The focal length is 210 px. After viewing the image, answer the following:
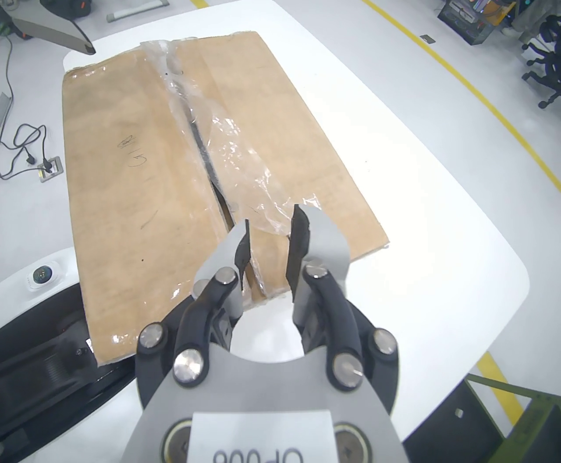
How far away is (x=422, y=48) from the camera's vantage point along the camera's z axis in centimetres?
161.3

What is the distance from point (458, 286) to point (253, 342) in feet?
1.192

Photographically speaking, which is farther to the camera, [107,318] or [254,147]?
[254,147]

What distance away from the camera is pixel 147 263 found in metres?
0.161

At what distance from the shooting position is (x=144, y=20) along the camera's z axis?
4.567 feet

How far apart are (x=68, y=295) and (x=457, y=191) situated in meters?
0.981

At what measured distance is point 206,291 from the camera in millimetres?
80

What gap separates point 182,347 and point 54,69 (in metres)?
2.074

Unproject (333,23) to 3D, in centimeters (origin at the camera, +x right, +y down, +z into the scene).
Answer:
(51.2, -166.5, 158.9)

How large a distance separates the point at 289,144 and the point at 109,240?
0.591 feet

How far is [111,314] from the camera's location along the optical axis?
0.147 meters

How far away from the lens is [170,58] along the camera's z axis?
234 mm

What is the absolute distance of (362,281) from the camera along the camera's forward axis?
33.8 cm

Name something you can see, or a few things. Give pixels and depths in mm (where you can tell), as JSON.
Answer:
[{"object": "green cart", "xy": [526, 416]}, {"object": "box", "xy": [131, 174], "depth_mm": 184}, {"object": "socket", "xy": [48, 169], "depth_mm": 983}]

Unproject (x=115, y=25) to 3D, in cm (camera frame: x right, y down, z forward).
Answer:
(-110.7, -144.6, 135.1)

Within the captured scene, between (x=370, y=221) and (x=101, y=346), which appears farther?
(x=370, y=221)

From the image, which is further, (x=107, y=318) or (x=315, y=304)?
(x=107, y=318)

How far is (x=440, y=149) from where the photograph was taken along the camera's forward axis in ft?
4.177
